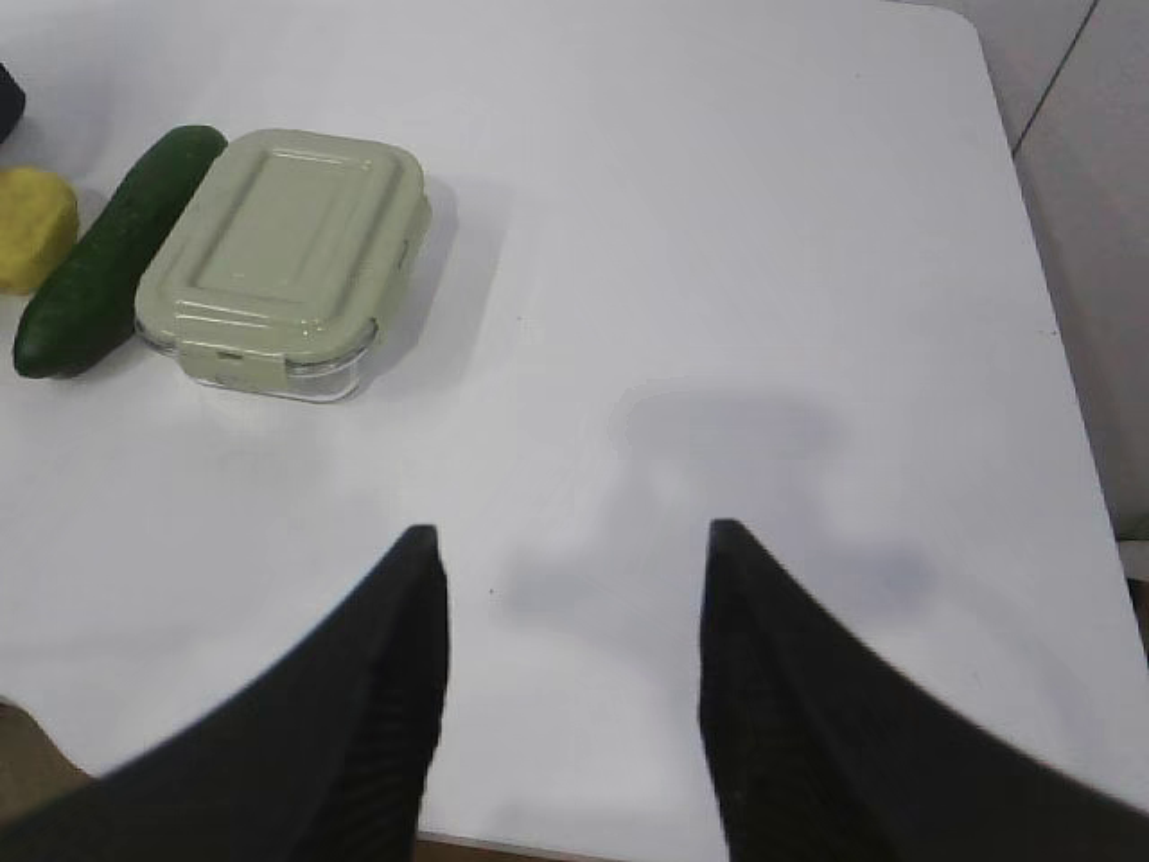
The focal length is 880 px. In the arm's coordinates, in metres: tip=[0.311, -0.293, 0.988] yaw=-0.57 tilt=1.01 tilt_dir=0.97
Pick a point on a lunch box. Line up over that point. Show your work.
Lunch box: at (284, 257)
Going straight down, the gripper lands at: (532, 826)
Error right in the picture ≈ -0.112 m
Error up in the picture ≈ 0.221 m
Picture right, in the arm's axes = (cos(yaw), sin(yaw)) = (cos(-0.57), sin(-0.57)) = (0.842, -0.540)
Picture up, in the arm's axes = (-sin(yaw), cos(yaw)) = (0.540, 0.842)
Move = error right × picture right + error up × picture up = -0.112 × (0.842, -0.540) + 0.221 × (0.540, 0.842) = (0.025, 0.247) m
New position = tip + move = (0.311, -0.293) + (0.025, 0.247) = (0.336, -0.046) m
Length of the move = √(0.025² + 0.247²) = 0.248 m
Lined up before the move (within 0.02 m)? 0.248 ≥ 0.02, so no
